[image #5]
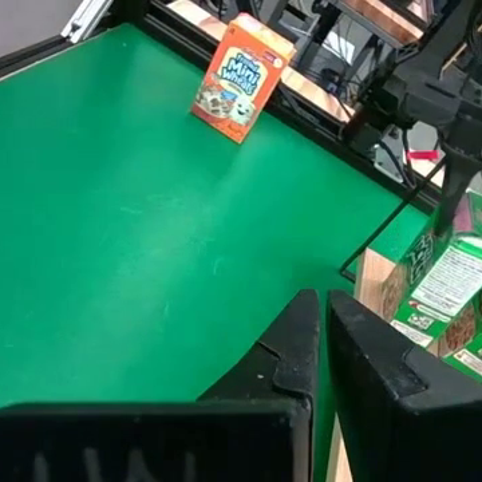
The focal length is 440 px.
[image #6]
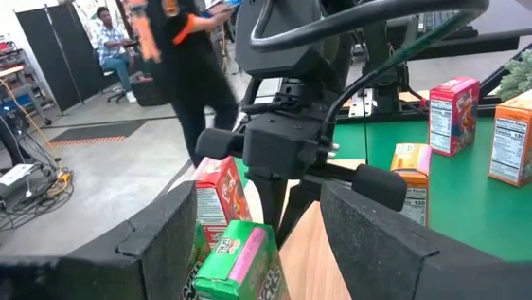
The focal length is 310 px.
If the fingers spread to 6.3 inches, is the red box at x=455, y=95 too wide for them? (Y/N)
N
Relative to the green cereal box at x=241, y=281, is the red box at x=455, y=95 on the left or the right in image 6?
right
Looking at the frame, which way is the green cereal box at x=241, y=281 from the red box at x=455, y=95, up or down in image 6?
down
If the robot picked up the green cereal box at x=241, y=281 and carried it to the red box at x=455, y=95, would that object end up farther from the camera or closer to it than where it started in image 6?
farther
